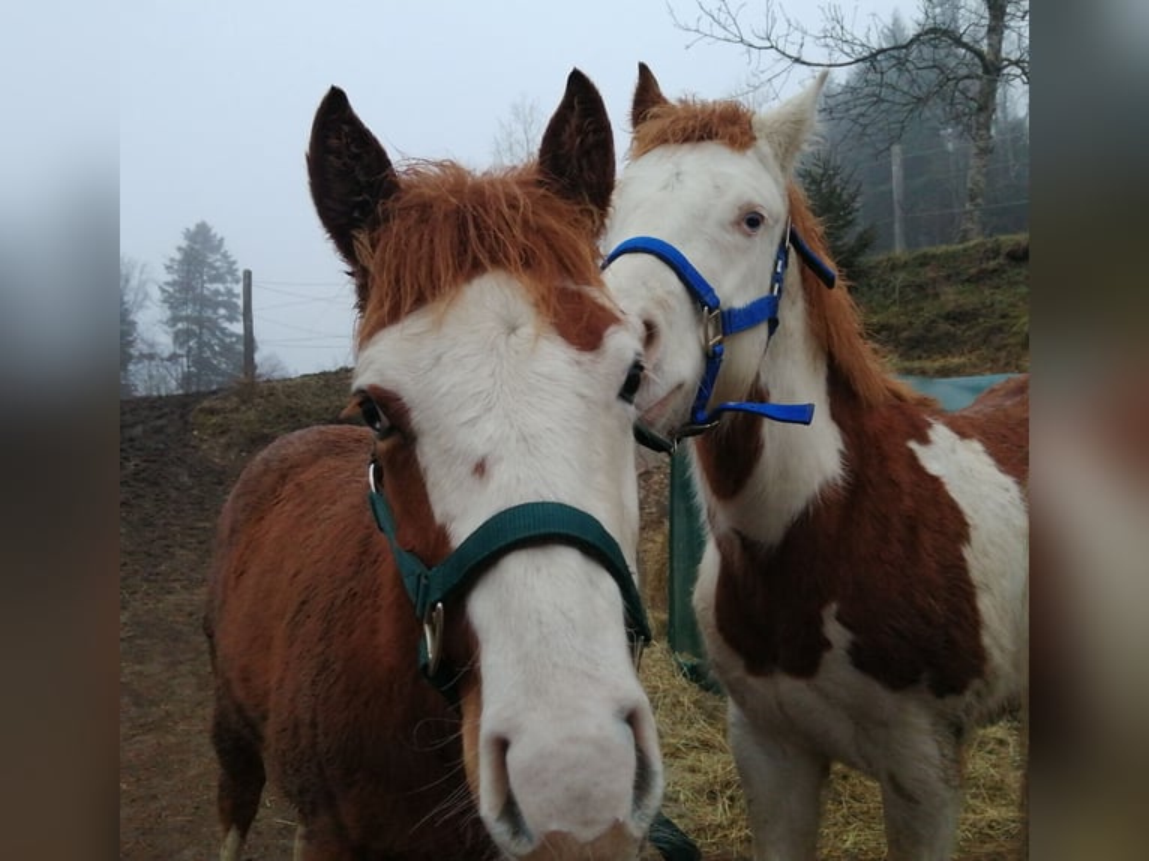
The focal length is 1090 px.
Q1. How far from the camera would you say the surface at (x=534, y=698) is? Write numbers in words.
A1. Sixty-eight centimetres.

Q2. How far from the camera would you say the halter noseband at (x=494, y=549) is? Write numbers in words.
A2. Seventy-one centimetres.

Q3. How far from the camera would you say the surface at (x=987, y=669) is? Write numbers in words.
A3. One hundred fourteen centimetres.

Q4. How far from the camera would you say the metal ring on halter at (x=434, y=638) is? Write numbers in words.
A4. Seventy-six centimetres.

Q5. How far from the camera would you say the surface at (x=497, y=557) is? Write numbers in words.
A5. Seventy-two centimetres.

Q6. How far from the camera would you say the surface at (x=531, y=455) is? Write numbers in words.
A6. Seventy-three centimetres.

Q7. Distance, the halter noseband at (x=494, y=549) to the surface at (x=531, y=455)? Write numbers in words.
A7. Seven centimetres.

